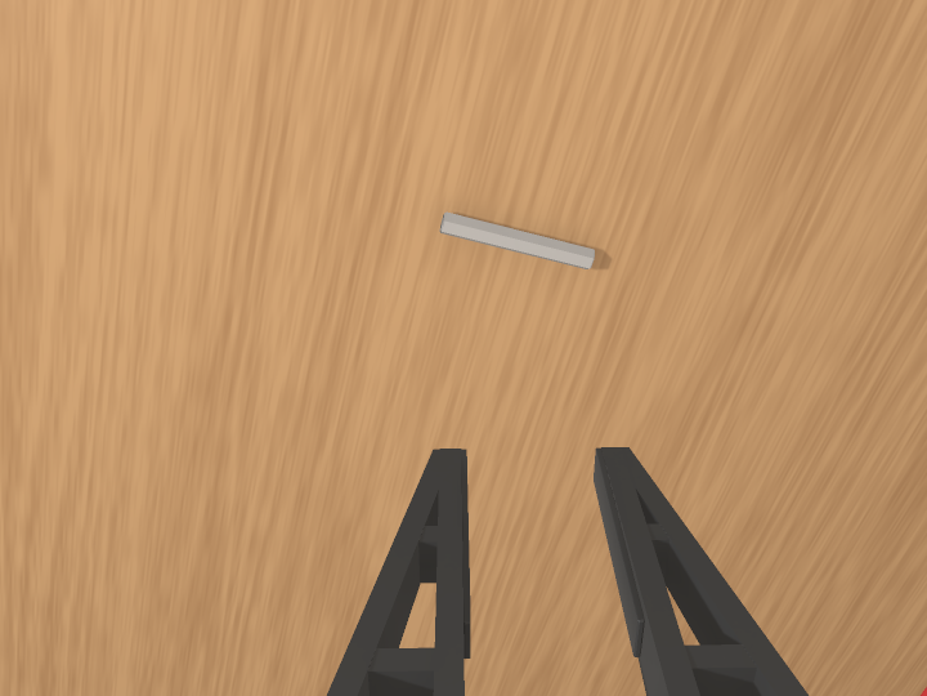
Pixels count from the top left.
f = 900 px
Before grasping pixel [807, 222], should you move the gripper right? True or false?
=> true
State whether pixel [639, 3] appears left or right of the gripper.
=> right
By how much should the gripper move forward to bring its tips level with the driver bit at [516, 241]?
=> 110 millimetres
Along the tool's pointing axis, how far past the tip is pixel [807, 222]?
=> 115 millimetres
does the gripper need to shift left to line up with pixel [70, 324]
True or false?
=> true
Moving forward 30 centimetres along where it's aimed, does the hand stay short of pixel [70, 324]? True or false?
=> false
